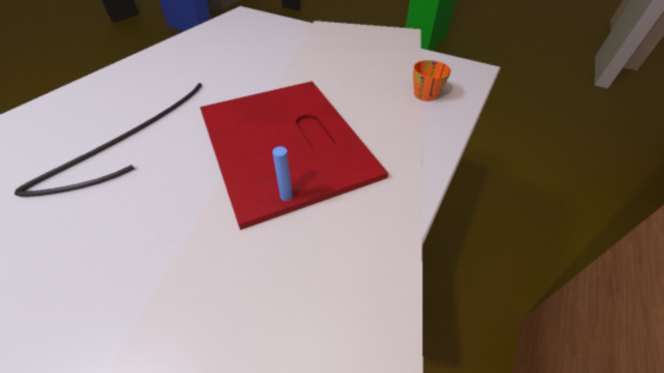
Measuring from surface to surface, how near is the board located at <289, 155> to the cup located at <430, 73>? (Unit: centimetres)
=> 11.5
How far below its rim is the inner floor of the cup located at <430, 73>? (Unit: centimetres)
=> 3.4
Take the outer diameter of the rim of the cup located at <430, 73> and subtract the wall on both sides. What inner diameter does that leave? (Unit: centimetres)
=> 4.7
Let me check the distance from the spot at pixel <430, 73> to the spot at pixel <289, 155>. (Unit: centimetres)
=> 24.4
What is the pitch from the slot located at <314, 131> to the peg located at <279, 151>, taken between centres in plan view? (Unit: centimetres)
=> 10.4
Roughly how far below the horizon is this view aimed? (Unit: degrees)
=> 48
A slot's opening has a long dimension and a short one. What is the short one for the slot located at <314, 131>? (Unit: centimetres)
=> 3.0
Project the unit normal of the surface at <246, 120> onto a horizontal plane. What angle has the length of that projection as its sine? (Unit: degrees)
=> 0
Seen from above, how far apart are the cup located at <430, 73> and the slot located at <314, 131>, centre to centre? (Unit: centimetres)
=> 18.1
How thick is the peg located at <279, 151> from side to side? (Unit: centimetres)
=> 1.2
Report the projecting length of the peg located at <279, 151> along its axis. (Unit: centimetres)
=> 5.8
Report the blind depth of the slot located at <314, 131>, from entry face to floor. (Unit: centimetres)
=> 0.6
